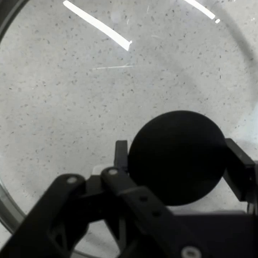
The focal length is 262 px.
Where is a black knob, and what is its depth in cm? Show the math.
Pixel: (177, 125)
Edge pixels: (141, 128), (217, 183)
Span in pixels = √((217 − 141)² + (183 − 128)²) = 94 px
Real span ≈ 5.5 cm
Distance = focal length × real span / span in pixels = 262 × 5.5 / 94 = 15.3 cm
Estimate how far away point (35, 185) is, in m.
0.31
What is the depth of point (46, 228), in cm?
8.7
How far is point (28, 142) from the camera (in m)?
0.29
